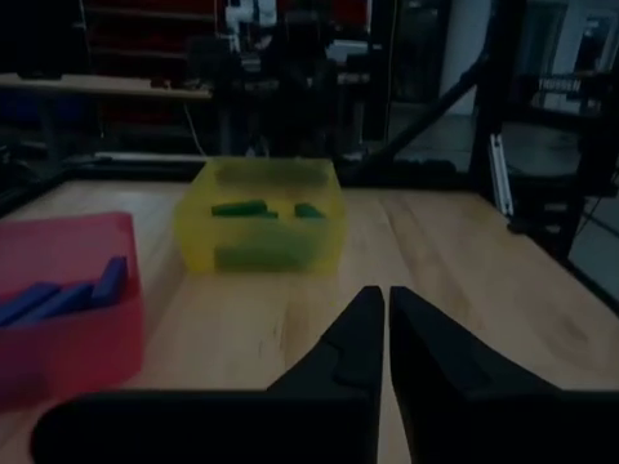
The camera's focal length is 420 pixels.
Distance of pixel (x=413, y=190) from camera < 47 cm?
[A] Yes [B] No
B
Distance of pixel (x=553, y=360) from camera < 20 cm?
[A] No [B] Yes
A
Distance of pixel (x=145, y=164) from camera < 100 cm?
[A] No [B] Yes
B
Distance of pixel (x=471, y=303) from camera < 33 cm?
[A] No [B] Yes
A
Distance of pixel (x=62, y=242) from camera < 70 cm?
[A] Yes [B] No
A
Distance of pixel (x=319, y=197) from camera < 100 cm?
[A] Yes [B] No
A
